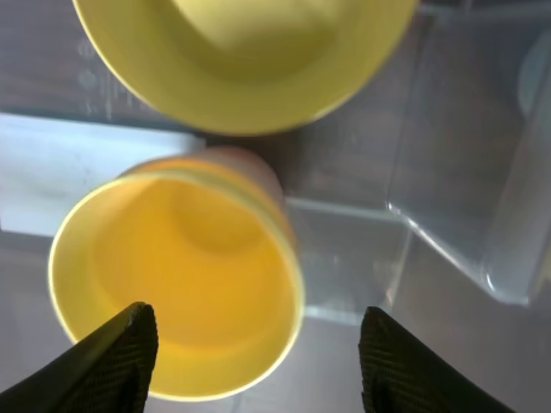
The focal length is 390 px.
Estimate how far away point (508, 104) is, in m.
0.194
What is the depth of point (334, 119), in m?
0.203
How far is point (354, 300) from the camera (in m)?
0.233
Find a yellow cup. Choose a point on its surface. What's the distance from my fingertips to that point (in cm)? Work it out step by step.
Where the fingertips would meet: pixel (252, 337), depth ≈ 9.5 cm
Yellow cup: pixel (245, 53), depth ≈ 16.8 cm
Ahead = object depth - fingertip depth = 16.8 - 9.5 = 7.3 cm
Right of the fingertips ≈ -0.3 cm
Down from the fingertips ≈ -9.4 cm
Total distance = sqrt(ahead^2 + right^2 + down^2) = sqrt(7.3^2 + (-0.3)^2 + (-9.4)^2) = 11.9 cm
